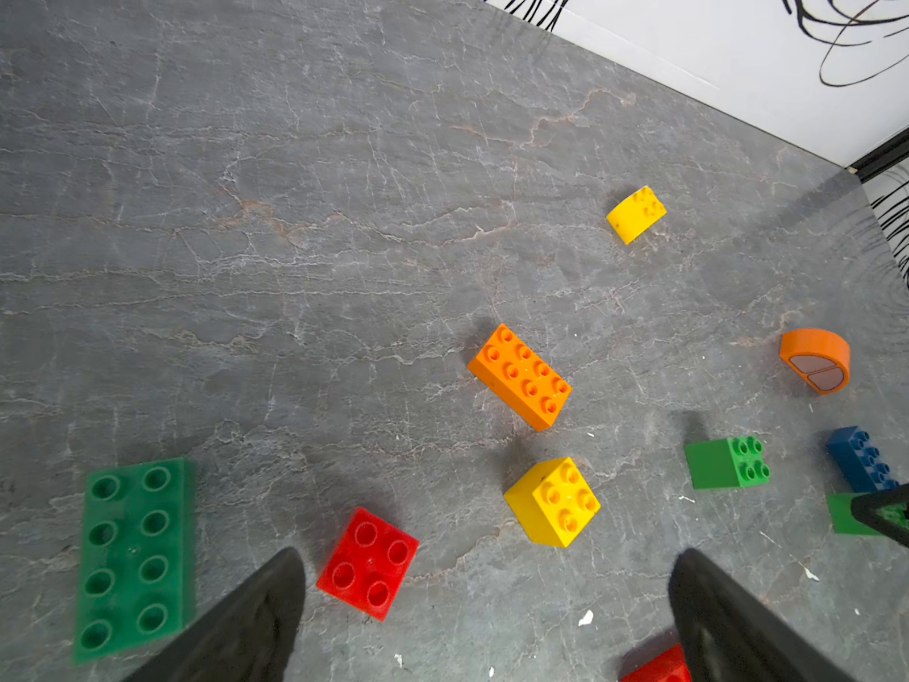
fingers -> the red square brick: lateral, vertical, depth in centimeters? Just the number. Count right and up and forward as positive. [-5.1, -6.1, +4.2]
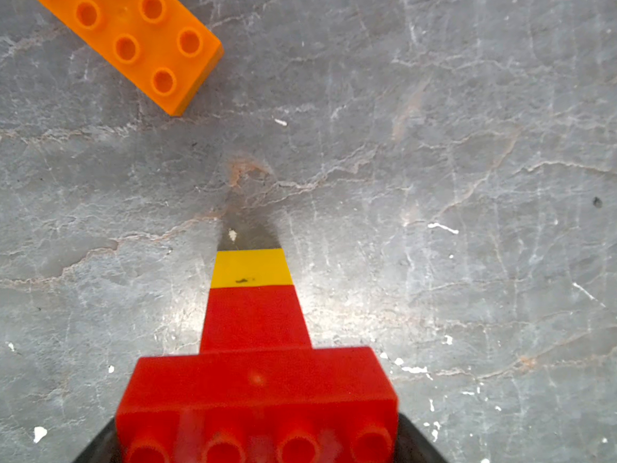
fingers -> the orange brick near 122,9: lateral, vertical, depth in centimeters? Just the number. Use signs: + is right and up and forward. [-4.9, +9.4, +8.2]
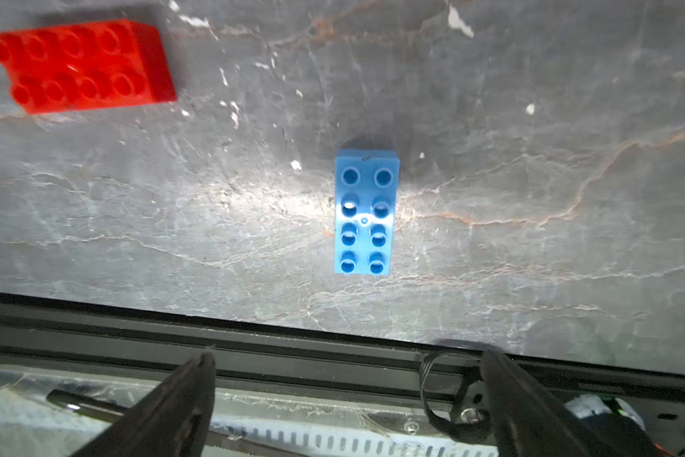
fingers -> the flat blue eight-stud brick: lateral, vertical, depth in centimeters? Just the number. Positive means right and up and forward. [+0.7, +2.4, +6.5]
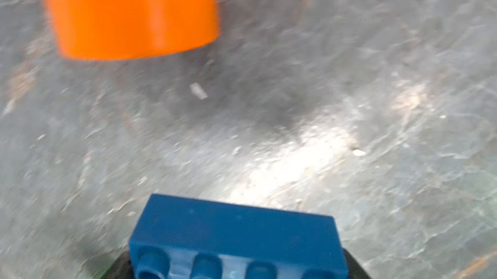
fingers -> the blue brick near 233,229: lateral, vertical, depth in centimeters? Just the number. Positive means right and up and forward. [-0.1, +2.0, -0.3]
